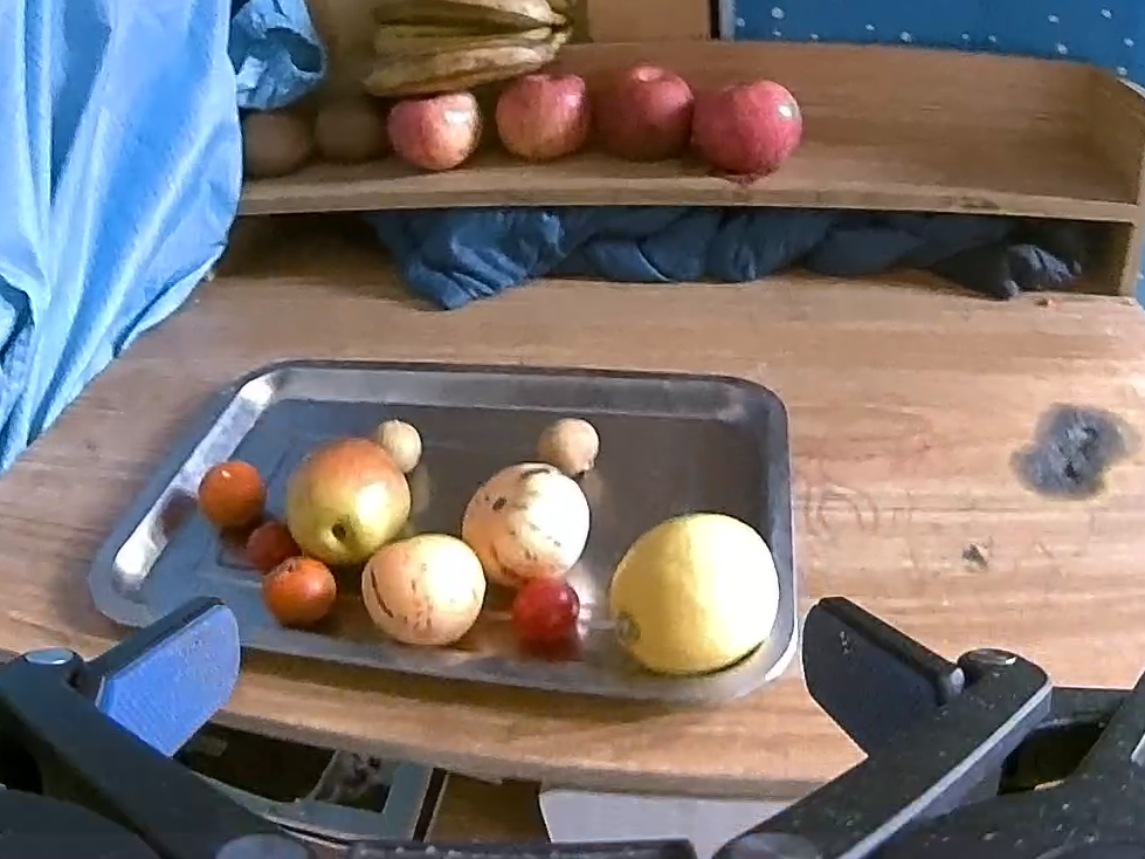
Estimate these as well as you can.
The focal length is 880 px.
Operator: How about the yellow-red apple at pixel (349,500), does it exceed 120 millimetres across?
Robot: no
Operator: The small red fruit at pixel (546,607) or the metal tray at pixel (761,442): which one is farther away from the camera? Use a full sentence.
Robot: Of the small red fruit at pixel (546,607) and the metal tray at pixel (761,442), the more distant from the viewpoint is the metal tray.
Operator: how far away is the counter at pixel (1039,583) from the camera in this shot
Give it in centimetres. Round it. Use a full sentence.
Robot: Relative to the camera, the counter at pixel (1039,583) sits at a depth of 32 centimetres.
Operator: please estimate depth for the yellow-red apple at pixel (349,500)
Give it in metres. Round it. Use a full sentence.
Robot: The camera is separated from the yellow-red apple at pixel (349,500) by 0.35 metres.
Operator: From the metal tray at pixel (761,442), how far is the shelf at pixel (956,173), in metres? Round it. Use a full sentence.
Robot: The Euclidean distance from the metal tray at pixel (761,442) to the shelf at pixel (956,173) measures 0.27 metres.
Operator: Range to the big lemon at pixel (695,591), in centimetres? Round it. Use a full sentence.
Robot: Along the camera's viewing axis, the big lemon at pixel (695,591) is 28 centimetres out.
